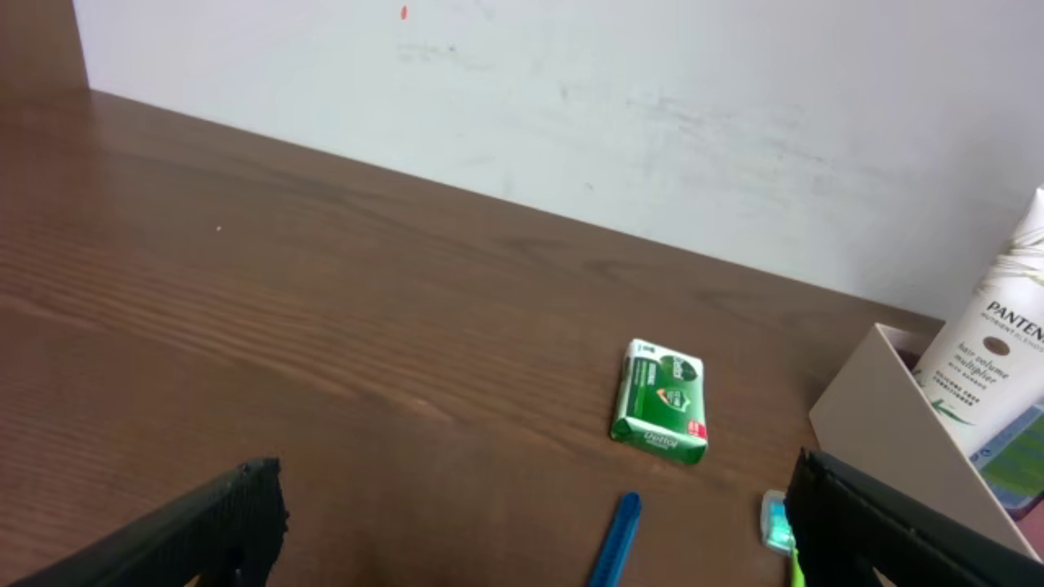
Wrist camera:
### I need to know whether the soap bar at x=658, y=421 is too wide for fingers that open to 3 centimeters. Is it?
Yep.

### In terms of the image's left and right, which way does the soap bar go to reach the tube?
Right.

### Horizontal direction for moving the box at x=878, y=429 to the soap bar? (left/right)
Left.

